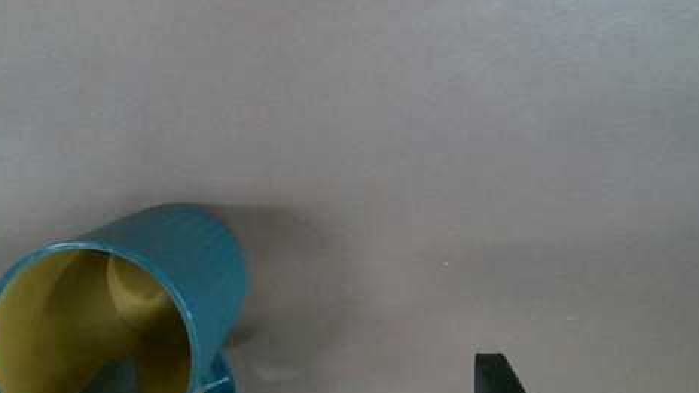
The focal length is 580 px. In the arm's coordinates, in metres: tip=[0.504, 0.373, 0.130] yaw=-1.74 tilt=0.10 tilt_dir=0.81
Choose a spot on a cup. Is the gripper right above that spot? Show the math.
Cup: pixel (48, 332)
Going straight down, the gripper lands at: (341, 257)
Error right in the image ≈ -0.120 m
Error up in the image ≈ -0.018 m
Image right, in the arm's axes = (cos(yaw), sin(yaw)) = (cos(-1.74), sin(-1.74)) = (-0.168, -0.986)
Image up, in the arm's axes = (-sin(yaw), cos(yaw)) = (0.986, -0.168)
Move = error right * image right + error up * image up = -0.120 * (-0.168, -0.986) + (-0.018) * (0.986, -0.168) = (0.002, 0.121) m
New position = tip + move = (0.504, 0.373) + (0.002, 0.121) = (0.506, 0.494) m
Length of the move = sqrt(0.002^2 + 0.121^2) = 0.121 m
Lined up (within 0.02 m)? 0.121 >= 0.02, so no
